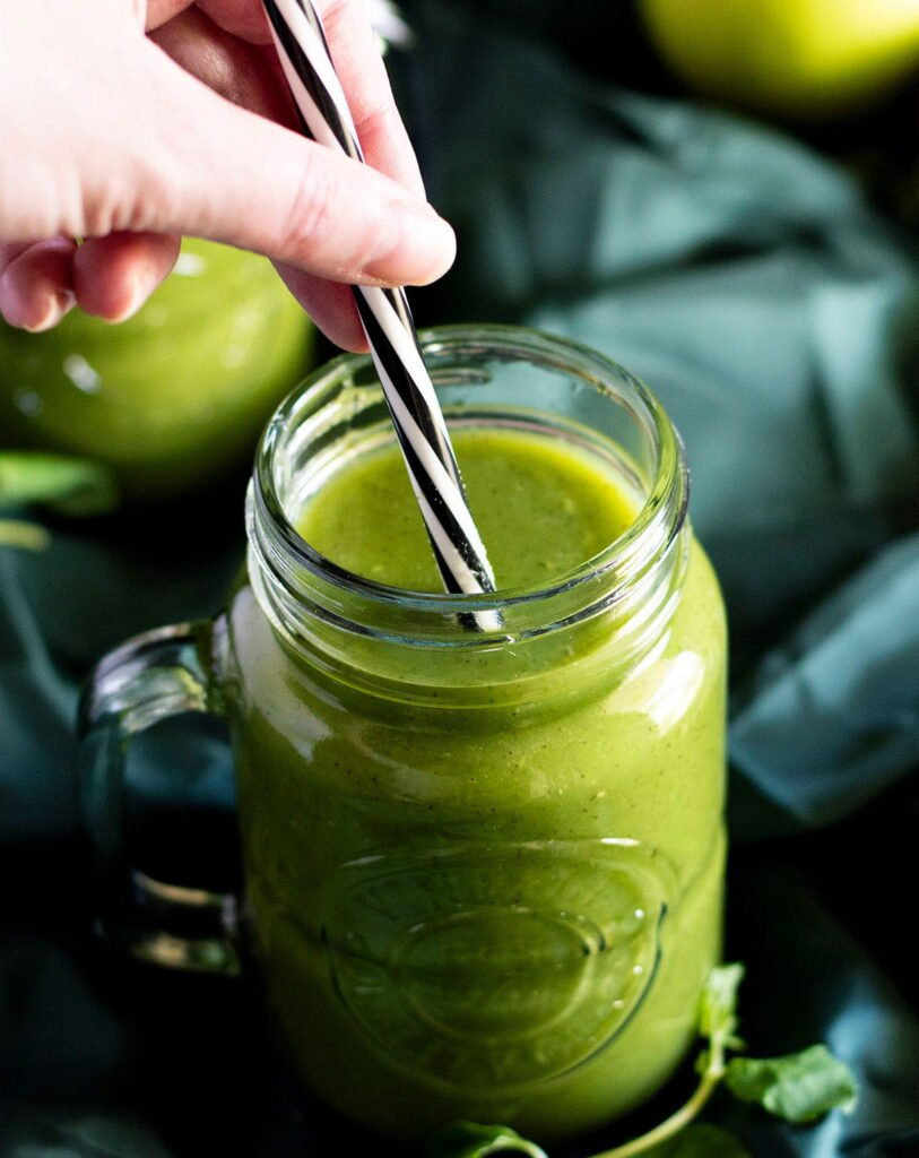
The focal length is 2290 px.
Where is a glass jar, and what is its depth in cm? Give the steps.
Position in the image: (461, 772)
Endpoints: (449, 333), (467, 1114)
Apparent size = √((467 - 449)² + (1114 - 333)²) = 781 px
Actual size ≈ 12.7 cm
Distance = focal length · actual size / apparent size = 2290 · 12.7 / 781 = 37.2 cm
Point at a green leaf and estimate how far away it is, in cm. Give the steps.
Position in the image: (794, 1083)
Endpoints: (725, 1078), (858, 1089)
Apparent size = √((858 - 725)² + (1089 - 1078)²) = 133 px
Actual size ≈ 2.4 cm
Distance = focal length · actual size / apparent size = 2290 · 2.4 / 133 = 41.3 cm
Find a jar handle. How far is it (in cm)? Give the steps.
Position in the image: (103, 798)
Endpoints: (135, 638), (162, 965)
Apparent size = √((162 - 135)² + (965 - 638)²) = 328 px
Actual size ≈ 5.9 cm
Distance = focal length · actual size / apparent size = 2290 · 5.9 / 328 = 41.2 cm
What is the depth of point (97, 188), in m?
0.31
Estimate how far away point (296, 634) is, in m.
0.36
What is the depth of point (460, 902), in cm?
36.7
